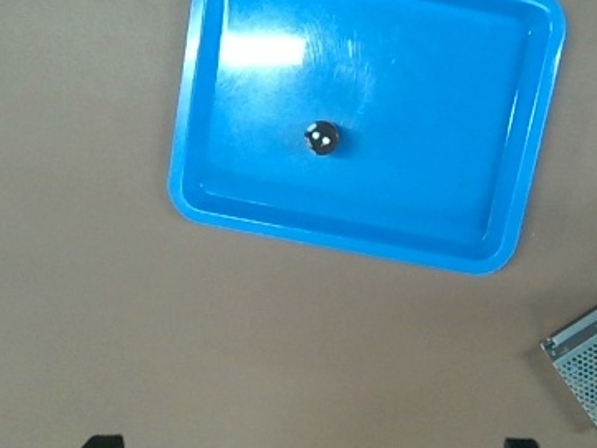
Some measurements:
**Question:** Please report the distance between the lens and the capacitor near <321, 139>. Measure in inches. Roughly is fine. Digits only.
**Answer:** 22

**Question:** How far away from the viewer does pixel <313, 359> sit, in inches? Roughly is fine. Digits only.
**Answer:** 26

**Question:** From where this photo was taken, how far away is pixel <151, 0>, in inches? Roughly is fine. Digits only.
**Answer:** 24

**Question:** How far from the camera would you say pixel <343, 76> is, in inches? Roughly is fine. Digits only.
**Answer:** 24

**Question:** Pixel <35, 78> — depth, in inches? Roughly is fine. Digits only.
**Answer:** 25

